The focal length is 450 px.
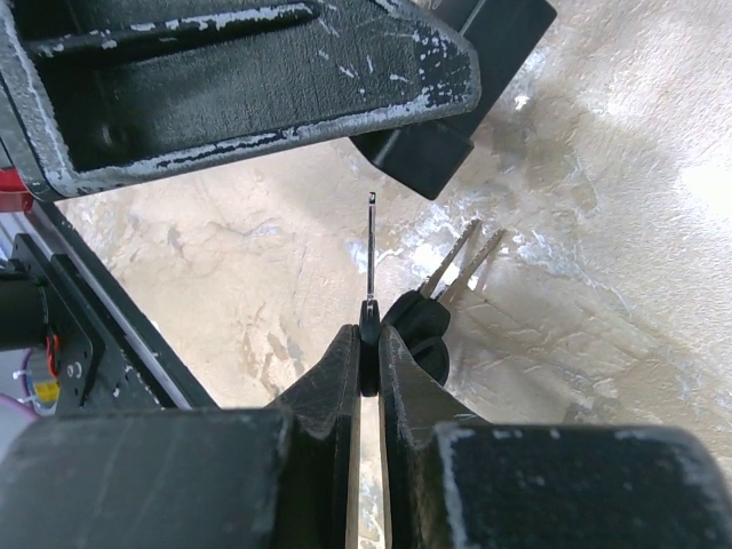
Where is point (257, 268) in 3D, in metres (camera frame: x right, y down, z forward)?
(-0.067, -0.008, 0.257)

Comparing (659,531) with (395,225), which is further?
(395,225)

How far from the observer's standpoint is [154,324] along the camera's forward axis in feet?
1.070

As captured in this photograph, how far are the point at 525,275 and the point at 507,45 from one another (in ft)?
0.309

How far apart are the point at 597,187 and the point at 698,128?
0.105 feet

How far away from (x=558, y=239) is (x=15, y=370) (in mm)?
546

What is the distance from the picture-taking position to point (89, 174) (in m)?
0.079

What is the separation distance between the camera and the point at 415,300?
17.3 cm

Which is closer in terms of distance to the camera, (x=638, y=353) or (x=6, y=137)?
(x=6, y=137)

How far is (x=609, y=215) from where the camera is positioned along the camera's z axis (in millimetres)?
152

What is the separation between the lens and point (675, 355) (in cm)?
14.2

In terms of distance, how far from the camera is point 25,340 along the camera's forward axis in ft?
1.276

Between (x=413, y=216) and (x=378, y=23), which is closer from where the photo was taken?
(x=378, y=23)

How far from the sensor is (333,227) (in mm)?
223

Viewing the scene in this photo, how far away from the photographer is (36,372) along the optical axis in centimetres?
43.4

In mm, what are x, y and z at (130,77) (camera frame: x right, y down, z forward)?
(-47, -39, 86)

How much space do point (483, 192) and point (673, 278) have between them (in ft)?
0.236

